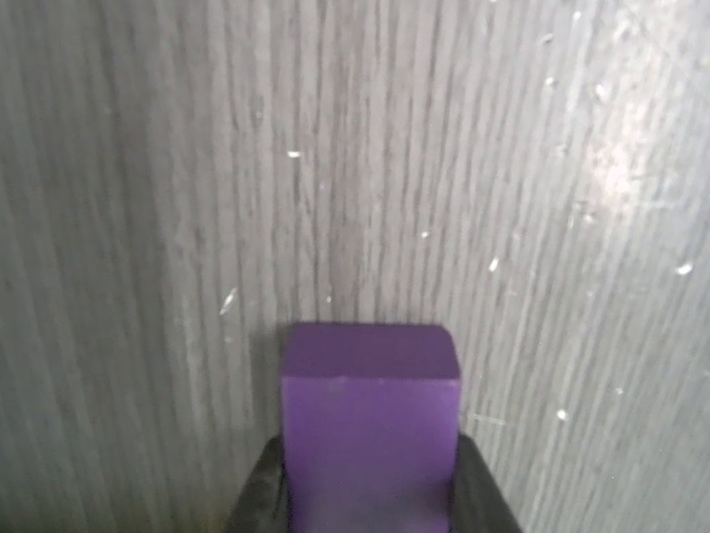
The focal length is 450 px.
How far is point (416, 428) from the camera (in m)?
0.076
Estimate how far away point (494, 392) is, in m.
0.090
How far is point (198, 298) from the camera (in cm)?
8.3
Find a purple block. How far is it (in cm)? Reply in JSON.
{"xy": [370, 381], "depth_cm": 7.3}
